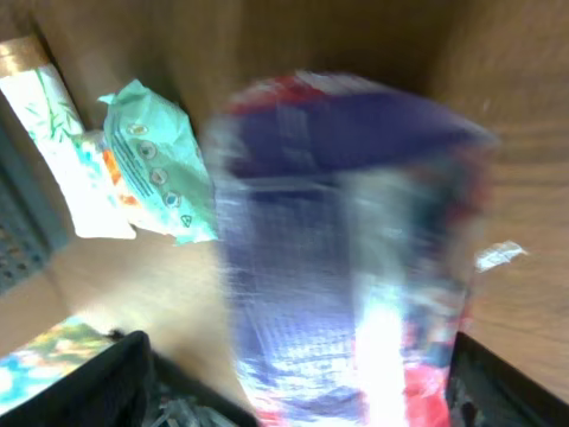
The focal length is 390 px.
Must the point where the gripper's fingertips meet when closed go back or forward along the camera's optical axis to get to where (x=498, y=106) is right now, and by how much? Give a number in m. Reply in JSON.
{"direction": "forward", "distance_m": 0.041}

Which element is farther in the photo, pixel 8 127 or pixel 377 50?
pixel 8 127

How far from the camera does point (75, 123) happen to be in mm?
373

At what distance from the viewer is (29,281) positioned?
91.0 centimetres

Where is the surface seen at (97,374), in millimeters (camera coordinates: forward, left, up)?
(71, 34, -30)

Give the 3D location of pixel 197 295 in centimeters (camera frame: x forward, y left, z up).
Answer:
(40.4, 9.1, -8.6)

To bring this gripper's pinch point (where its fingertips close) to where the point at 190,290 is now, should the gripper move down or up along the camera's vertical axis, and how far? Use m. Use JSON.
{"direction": "down", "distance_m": 0.046}

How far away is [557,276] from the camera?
15.0cm

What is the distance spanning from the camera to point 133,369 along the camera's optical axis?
0.260 ft

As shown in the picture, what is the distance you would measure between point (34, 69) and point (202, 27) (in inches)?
8.57

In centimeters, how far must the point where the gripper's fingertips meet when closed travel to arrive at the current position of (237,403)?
44.8

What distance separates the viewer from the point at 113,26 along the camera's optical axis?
275 mm

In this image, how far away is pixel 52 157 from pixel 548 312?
0.406 m

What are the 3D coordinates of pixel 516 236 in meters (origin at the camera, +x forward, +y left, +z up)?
(0.153, -0.094, -0.009)

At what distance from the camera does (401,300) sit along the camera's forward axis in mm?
74

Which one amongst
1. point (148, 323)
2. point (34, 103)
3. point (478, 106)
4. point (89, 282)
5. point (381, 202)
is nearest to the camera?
point (381, 202)

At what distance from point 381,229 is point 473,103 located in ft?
0.314

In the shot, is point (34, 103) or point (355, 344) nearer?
point (355, 344)

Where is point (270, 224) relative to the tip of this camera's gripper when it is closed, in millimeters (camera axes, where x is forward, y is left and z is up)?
(-17, 4, 32)

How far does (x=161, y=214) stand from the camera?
10.51 inches

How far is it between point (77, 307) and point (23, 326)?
12.0 centimetres

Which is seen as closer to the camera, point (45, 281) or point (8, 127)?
point (8, 127)

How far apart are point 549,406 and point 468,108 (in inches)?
4.42

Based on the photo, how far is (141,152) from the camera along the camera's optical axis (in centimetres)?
25.1

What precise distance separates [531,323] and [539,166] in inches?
2.93

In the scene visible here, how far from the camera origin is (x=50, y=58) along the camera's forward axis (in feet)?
1.223

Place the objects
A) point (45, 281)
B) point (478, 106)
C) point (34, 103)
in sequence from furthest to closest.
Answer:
point (45, 281) → point (34, 103) → point (478, 106)
